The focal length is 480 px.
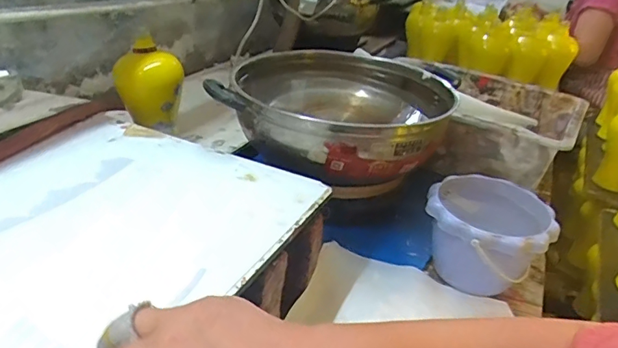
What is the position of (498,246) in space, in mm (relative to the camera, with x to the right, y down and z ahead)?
(222, 85, 564)

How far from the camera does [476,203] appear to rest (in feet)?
2.252

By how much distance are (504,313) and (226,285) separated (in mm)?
389

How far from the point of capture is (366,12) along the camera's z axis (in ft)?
4.618

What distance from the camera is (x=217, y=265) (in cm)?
44.5

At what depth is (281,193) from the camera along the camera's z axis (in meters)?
0.554

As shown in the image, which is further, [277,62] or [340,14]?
[340,14]

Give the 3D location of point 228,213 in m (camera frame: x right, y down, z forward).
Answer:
(-0.086, 0.043, 0.519)

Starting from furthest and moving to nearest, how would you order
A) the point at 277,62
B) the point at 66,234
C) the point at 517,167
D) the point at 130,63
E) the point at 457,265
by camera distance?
the point at 277,62
the point at 517,167
the point at 130,63
the point at 457,265
the point at 66,234

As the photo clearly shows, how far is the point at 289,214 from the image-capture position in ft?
1.706

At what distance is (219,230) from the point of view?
49.7cm

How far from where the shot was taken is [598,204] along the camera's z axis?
1.134 m

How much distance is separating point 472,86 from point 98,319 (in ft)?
3.278

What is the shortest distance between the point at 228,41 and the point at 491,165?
2.598 ft

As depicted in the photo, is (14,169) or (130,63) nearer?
(14,169)

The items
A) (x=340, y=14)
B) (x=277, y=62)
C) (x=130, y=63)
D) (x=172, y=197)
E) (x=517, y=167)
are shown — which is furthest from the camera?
(x=340, y=14)

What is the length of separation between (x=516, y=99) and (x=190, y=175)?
0.845 metres

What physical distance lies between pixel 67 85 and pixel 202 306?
33.17 inches

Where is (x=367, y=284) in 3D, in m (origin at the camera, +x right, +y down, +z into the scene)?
(0.076, 0.142, 0.622)

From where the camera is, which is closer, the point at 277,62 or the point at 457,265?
the point at 457,265

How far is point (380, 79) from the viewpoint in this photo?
0.873 meters

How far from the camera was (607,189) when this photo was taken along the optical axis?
3.783ft

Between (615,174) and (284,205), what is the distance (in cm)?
94.9
